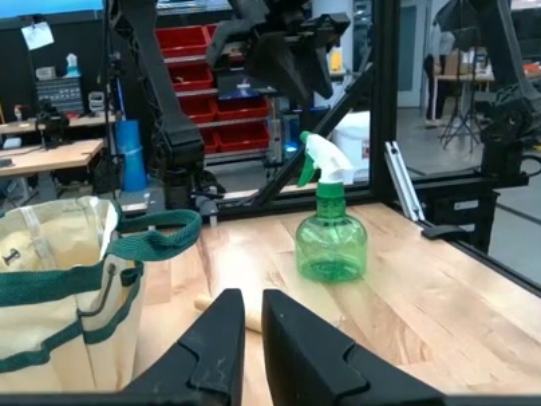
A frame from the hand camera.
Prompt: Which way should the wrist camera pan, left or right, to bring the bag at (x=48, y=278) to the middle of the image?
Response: left

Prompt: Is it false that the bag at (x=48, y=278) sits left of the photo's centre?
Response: no

